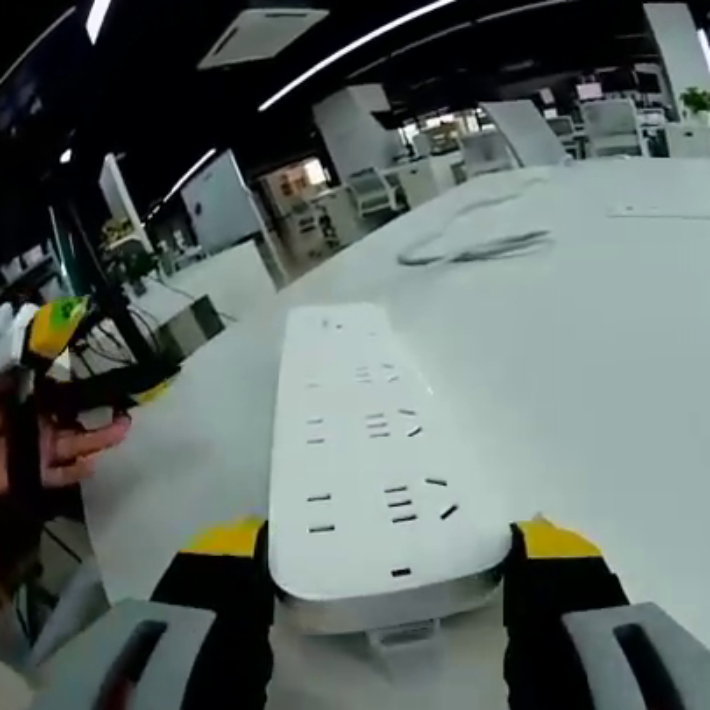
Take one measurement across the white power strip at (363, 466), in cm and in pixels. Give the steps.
Real size ≈ 6.3 cm
Edges: (272, 471), (465, 462)
Size in pixels = √((465 - 272)² + (471 - 462)²) = 193 px
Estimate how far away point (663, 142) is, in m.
1.864
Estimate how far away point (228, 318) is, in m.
1.793
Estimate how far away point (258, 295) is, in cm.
191.2
